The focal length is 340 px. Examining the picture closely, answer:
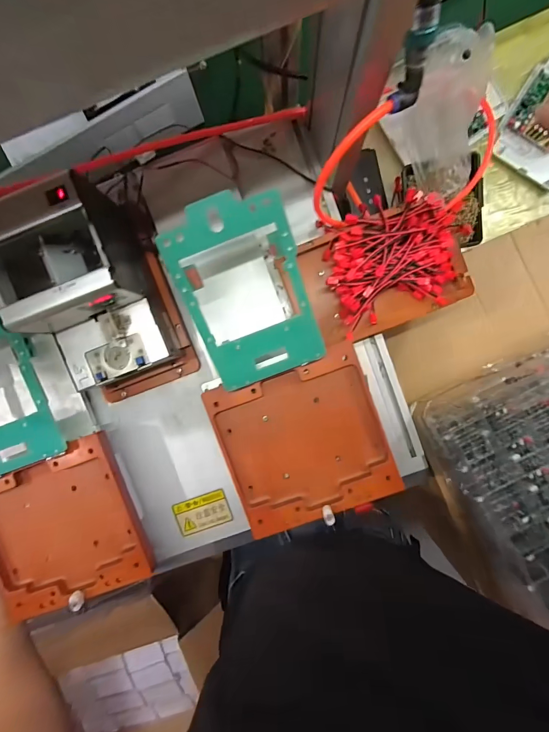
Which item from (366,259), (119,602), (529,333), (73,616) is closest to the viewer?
(366,259)

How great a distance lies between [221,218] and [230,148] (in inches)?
7.39

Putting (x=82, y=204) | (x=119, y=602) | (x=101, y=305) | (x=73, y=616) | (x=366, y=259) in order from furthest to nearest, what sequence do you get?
(x=119, y=602)
(x=73, y=616)
(x=366, y=259)
(x=101, y=305)
(x=82, y=204)

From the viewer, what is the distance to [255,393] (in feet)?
1.427

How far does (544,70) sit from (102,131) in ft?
2.310

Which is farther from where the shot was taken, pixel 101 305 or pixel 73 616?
pixel 73 616

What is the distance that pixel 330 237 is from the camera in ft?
1.474

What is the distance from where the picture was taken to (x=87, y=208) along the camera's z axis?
33.6cm

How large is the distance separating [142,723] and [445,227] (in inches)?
68.72

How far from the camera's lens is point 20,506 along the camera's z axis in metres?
0.469

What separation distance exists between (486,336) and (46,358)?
680mm

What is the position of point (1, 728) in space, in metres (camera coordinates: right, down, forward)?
(-0.307, 0.408, 0.387)

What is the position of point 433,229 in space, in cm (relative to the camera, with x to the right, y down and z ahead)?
(19.8, -16.9, 42.7)

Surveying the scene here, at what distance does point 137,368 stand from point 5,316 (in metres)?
0.137

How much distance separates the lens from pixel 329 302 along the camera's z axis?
18.60 inches

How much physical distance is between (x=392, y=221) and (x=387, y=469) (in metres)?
0.313

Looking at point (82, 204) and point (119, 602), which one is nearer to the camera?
point (82, 204)

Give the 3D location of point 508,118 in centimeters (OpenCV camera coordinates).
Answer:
(38.5, -40.8, 56.7)

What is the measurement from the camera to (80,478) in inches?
18.01

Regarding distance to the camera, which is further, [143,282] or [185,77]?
[185,77]

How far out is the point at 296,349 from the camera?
40.6 cm

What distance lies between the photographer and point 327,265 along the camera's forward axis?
1.532 feet

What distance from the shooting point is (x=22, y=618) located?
0.452 metres
